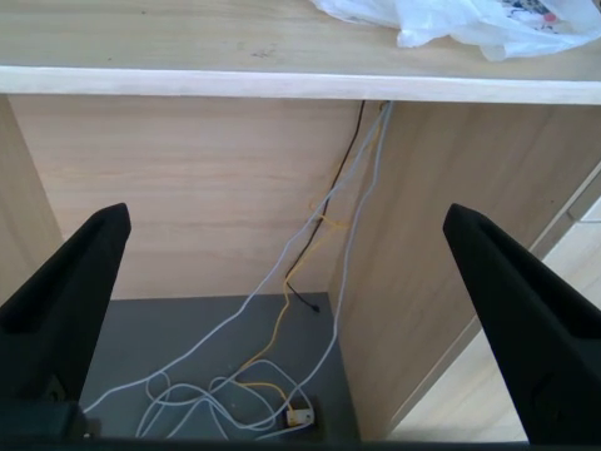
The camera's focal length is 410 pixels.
Q: Depth to the spot at 154,142, please. Round it.
A: 0.86 m
Q: What distance separates the spot at 262,107 from the camera? Round it.
A: 0.85 m
Q: distance from the spot at 262,107 to the spot at 154,142? Round it.
A: 0.24 m
Q: So how far away from us is the spot at 212,224 in this picture? Round it.
A: 1.06 m
Q: Check the photo: how much farther is the spot at 254,193 than the spot at 213,105? Round it.
A: 0.17 m
Q: i need the depth for the spot at 436,192
Round it.
A: 0.71 m
Q: Measure the straight-line distance from the spot at 436,192 to the spot at 254,193. Round it.
A: 0.44 m
Q: Please report the distance between the lens and the spot at 304,290. Round it.
A: 1.31 m
